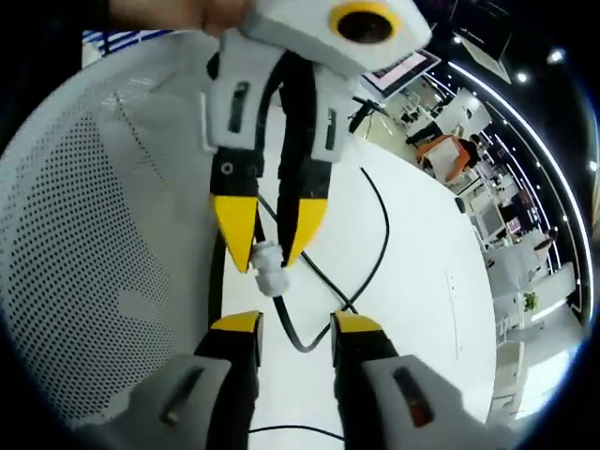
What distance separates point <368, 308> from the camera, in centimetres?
29.0 centimetres from the camera.
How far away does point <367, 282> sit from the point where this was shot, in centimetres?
That's 31.1 centimetres.
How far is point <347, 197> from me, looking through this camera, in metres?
Point <347, 197> sits about 0.398 metres away.
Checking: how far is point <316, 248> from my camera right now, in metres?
Roughly 0.305 metres.
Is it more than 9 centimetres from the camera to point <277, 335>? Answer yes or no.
yes
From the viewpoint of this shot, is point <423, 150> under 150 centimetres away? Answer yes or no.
no
